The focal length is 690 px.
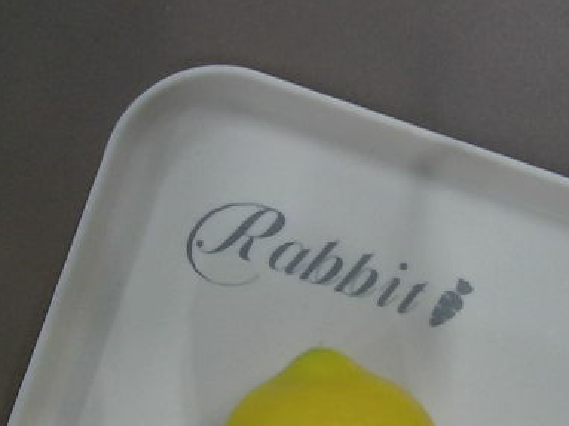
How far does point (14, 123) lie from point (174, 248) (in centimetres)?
6.4

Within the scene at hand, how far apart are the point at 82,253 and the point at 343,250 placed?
0.078 m

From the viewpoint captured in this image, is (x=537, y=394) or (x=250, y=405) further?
(x=537, y=394)

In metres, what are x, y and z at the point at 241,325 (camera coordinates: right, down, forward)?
(-0.013, 0.035, 0.211)

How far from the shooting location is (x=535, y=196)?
0.689ft

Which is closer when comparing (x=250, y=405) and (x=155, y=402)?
(x=250, y=405)

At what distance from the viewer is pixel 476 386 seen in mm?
207

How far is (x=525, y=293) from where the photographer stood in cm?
21.1

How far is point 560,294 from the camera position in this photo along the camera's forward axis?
211 millimetres

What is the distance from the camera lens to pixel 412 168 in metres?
0.215

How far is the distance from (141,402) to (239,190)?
72mm

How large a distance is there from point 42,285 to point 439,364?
125 mm

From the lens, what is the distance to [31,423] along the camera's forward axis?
20.3 centimetres

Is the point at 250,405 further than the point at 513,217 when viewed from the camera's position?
No

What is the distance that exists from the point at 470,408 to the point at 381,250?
0.056 m

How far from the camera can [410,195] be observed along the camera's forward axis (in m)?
0.215

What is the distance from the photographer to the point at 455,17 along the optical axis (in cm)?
22.4

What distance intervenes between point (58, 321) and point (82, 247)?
23 mm

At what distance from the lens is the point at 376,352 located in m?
0.209

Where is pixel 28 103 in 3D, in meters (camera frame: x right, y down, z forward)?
(-0.080, -0.034, 0.222)

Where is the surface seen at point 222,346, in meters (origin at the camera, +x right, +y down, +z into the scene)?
(-0.019, 0.041, 0.210)
